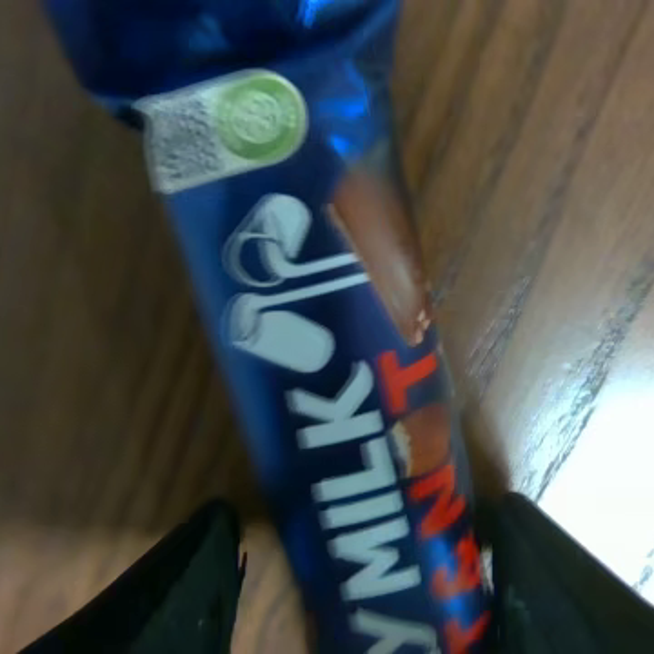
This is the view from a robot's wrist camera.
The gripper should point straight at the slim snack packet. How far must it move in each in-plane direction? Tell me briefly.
Roughly 1 centimetre left and 7 centimetres up.
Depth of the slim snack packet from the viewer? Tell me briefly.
About 7 centimetres from the camera.
